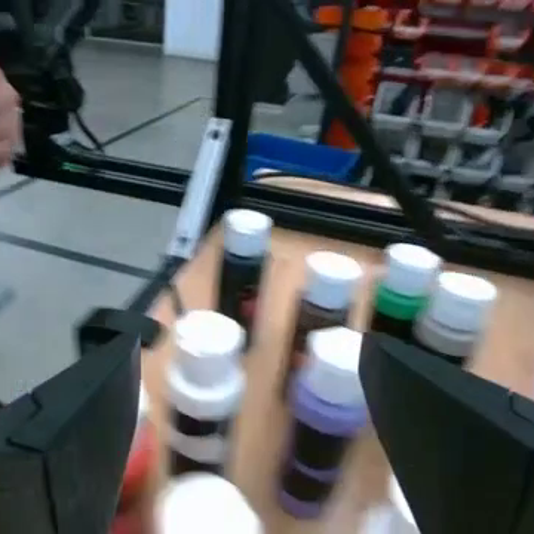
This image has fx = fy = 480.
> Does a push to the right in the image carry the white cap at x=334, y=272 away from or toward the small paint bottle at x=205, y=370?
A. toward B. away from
B.
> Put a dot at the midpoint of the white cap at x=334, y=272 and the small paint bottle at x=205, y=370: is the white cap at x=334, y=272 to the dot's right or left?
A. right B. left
A.
